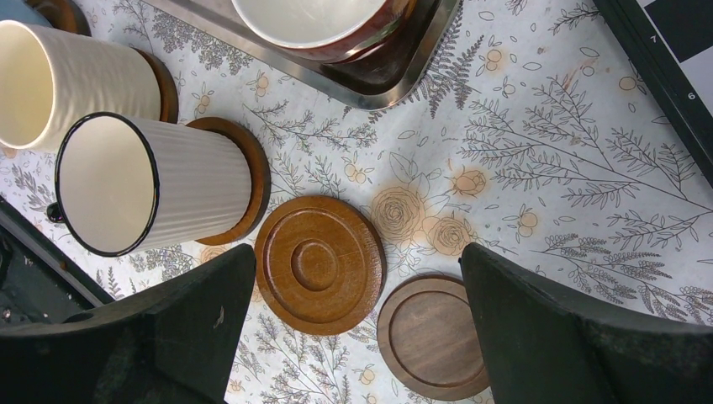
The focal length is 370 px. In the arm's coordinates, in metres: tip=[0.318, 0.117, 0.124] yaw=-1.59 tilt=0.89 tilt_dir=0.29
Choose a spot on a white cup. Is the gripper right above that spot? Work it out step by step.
White cup: at (143, 181)
Where the gripper would land: (417, 224)
Error right in the picture ≈ -0.185 m
Error up in the picture ≈ 0.032 m
Picture right, in the arm's axes = (cos(yaw), sin(yaw)) = (cos(-1.59), sin(-1.59)) = (-0.019, -1.000)
Picture up, in the arm's axes = (-sin(yaw), cos(yaw)) = (1.000, -0.019)
Move = error right × picture right + error up × picture up = -0.185 × (-0.019, -1.000) + 0.032 × (1.000, -0.019) = (0.036, 0.184) m
New position = tip + move = (0.318, 0.117) + (0.036, 0.184) = (0.354, 0.301) m
Distance to move = √(0.036² + 0.184²) = 0.187 m
Lined up (within 0.02 m)? 0.187 ≥ 0.02, so no
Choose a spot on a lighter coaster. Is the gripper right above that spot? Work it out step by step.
Lighter coaster: at (320, 266)
Where the gripper would land: (417, 224)
Error right in the picture ≈ -0.075 m
Error up in the picture ≈ -0.033 m
Picture right, in the arm's axes = (cos(yaw), sin(yaw)) = (cos(-1.59), sin(-1.59)) = (-0.019, -1.000)
Picture up, in the arm's axes = (-sin(yaw), cos(yaw)) = (1.000, -0.019)
Move = error right × picture right + error up × picture up = -0.075 × (-0.019, -1.000) + (-0.033) × (1.000, -0.019) = (-0.032, 0.076) m
New position = tip + move = (0.318, 0.117) + (-0.032, 0.076) = (0.286, 0.193) m
Distance to move = √((-0.032)² + 0.076²) = 0.082 m
Lined up (within 0.02 m)? 0.082 ≥ 0.02, so no
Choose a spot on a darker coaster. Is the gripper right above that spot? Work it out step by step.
Darker coaster: at (430, 336)
Where the gripper would land: (417, 224)
Error right in the picture ≈ 0.011 m
Error up in the picture ≈ -0.079 m
Picture right, in the arm's axes = (cos(yaw), sin(yaw)) = (cos(-1.59), sin(-1.59)) = (-0.019, -1.000)
Picture up, in the arm's axes = (-sin(yaw), cos(yaw)) = (1.000, -0.019)
Move = error right × picture right + error up × picture up = 0.011 × (-0.019, -1.000) + (-0.079) × (1.000, -0.019) = (-0.079, -0.009) m
New position = tip + move = (0.318, 0.117) + (-0.079, -0.009) = (0.239, 0.108) m
Distance to move = √((-0.079)² + (-0.009)²) = 0.080 m
Lined up (within 0.02 m)? 0.080 ≥ 0.02, so no
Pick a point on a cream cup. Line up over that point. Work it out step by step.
Cream cup: at (67, 85)
Where the gripper would land: (417, 224)
Error right in the picture ≈ -0.227 m
Error up in the picture ≈ 0.099 m
Picture right, in the arm's axes = (cos(yaw), sin(yaw)) = (cos(-1.59), sin(-1.59)) = (-0.019, -1.000)
Picture up, in the arm's axes = (-sin(yaw), cos(yaw)) = (1.000, -0.019)
Move = error right × picture right + error up × picture up = -0.227 × (-0.019, -1.000) + 0.099 × (1.000, -0.019) = (0.103, 0.225) m
New position = tip + move = (0.318, 0.117) + (0.103, 0.225) = (0.421, 0.342) m
Distance to move = √(0.103² + 0.225²) = 0.247 m
Already lined up (within 0.02 m)? 0.247 ≥ 0.02, so no
